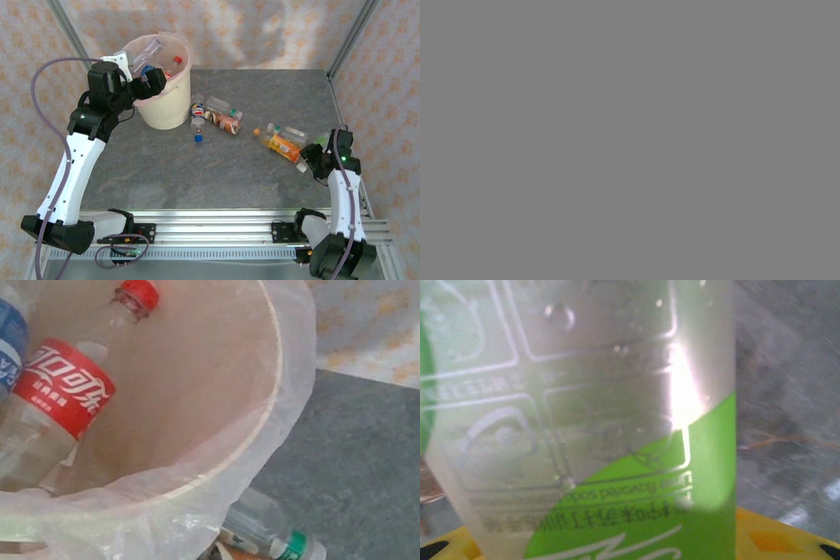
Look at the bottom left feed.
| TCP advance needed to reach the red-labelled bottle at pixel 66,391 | 8.1 inches. |
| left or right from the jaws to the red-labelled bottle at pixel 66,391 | Left. |
